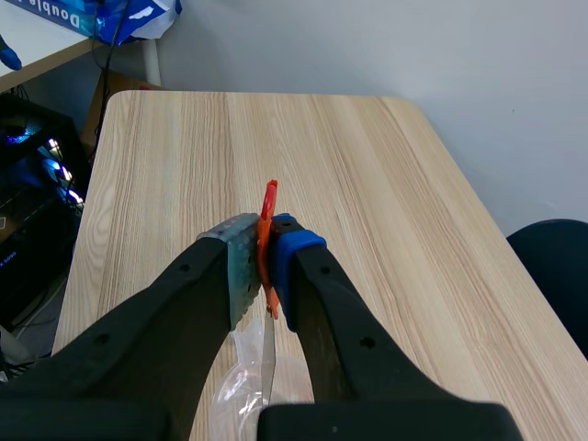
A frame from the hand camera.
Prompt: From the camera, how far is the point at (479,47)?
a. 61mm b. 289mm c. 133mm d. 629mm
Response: d. 629mm

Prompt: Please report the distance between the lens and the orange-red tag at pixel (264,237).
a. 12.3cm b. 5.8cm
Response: a. 12.3cm

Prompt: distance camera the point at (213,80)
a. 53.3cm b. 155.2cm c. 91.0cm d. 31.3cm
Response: c. 91.0cm

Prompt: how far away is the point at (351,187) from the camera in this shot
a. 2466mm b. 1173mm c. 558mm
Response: c. 558mm

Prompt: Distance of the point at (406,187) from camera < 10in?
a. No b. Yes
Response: a. No

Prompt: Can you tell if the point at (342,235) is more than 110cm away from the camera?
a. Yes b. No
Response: b. No

